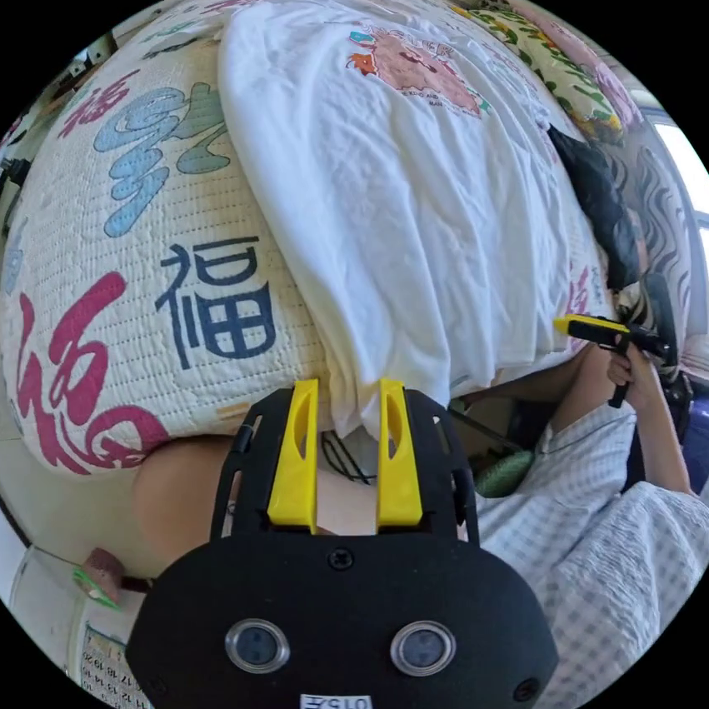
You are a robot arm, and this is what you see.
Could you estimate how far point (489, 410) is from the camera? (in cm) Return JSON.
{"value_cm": 110.0}

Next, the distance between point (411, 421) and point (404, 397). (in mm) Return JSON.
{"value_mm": 16}

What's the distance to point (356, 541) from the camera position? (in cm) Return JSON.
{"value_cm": 4.6}

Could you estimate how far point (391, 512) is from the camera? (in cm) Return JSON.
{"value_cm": 5.8}

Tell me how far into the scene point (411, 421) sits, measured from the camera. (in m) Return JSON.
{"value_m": 0.091}

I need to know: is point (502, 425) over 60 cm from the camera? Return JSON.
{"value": true}

